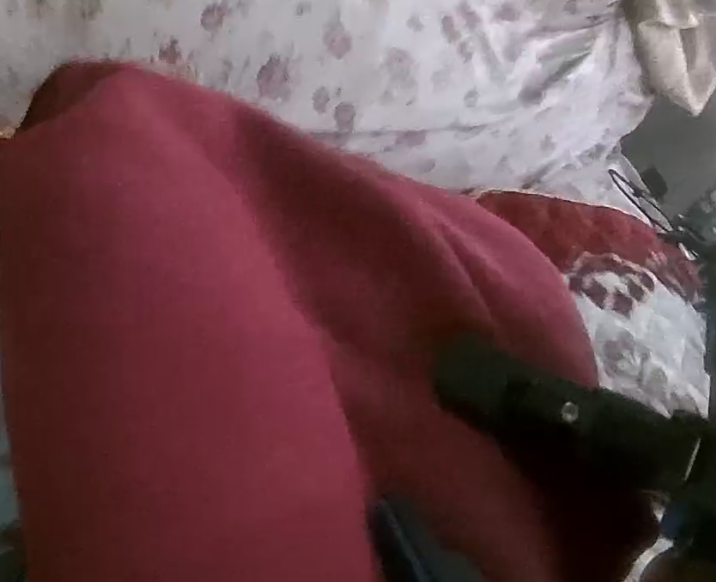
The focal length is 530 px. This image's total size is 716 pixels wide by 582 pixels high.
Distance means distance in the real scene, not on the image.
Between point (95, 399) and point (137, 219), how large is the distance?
0.160 ft

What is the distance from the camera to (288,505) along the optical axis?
0.093 meters

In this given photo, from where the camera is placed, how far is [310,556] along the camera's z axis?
9.0cm

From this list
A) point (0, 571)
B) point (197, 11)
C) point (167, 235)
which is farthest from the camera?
point (197, 11)

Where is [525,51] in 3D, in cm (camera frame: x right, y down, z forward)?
(19.5, -26.1, 51.8)

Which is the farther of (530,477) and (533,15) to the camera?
(533,15)

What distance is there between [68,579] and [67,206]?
8.8 cm

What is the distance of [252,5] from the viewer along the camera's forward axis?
0.306m

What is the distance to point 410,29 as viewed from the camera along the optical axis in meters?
0.404

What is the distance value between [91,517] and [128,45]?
278mm

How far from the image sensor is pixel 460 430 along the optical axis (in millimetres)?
144

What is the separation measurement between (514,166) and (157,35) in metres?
0.397

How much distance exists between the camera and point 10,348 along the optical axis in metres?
0.095

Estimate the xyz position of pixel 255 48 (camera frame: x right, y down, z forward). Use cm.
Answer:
(-5.9, -16.2, 31.9)

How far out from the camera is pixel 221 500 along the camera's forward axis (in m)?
0.085

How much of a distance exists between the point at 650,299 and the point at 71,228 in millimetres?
566

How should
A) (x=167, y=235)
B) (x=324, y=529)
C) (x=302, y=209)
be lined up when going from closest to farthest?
1. (x=324, y=529)
2. (x=167, y=235)
3. (x=302, y=209)

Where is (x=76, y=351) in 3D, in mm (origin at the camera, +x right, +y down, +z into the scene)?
(-55, 11, 93)

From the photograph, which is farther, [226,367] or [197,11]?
[197,11]

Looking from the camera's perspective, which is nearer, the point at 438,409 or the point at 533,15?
the point at 438,409

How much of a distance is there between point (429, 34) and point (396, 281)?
0.345 meters

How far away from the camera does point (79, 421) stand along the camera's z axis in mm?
85

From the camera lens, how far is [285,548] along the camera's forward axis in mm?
88
